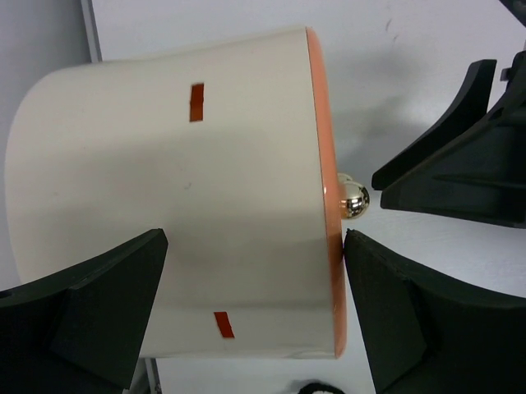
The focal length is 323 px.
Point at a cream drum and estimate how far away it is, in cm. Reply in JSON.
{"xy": [181, 197], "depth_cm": 14.1}
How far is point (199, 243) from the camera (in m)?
0.142
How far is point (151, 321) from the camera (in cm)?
15.3
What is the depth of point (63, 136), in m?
0.153
